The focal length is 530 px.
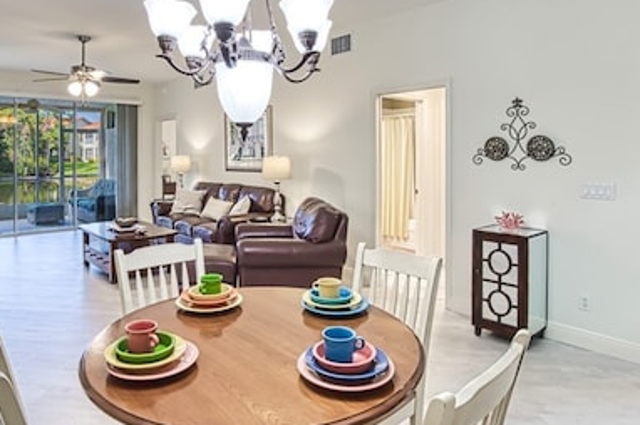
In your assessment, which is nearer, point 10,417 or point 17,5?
point 10,417

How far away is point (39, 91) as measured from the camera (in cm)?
820

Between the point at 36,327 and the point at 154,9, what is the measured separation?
3.07 metres

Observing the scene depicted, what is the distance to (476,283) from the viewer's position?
436 centimetres

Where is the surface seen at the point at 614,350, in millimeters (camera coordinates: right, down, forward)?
(2016, 968, 4055)

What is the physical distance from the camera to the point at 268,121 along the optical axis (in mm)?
6944

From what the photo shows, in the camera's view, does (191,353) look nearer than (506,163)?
Yes

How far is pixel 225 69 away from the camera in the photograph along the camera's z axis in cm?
203

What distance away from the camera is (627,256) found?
4.01 m

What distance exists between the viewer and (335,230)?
513 centimetres

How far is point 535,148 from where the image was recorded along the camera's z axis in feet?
14.4

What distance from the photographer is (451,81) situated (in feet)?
16.0

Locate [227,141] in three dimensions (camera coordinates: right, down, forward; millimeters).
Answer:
(-1463, -1102, 8015)

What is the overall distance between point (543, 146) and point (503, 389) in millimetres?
3542

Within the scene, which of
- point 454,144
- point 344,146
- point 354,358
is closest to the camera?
point 354,358

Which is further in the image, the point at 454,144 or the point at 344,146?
the point at 344,146

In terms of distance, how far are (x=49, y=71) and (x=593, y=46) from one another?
7.14 meters

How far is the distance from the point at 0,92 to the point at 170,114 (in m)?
2.81

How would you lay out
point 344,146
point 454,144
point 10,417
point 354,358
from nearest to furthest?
point 10,417
point 354,358
point 454,144
point 344,146

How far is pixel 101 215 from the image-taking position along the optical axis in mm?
9586

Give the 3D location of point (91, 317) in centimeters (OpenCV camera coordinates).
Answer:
(-198, 91, 430)

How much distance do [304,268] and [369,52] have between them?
7.72 feet

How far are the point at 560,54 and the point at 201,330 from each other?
3.62m
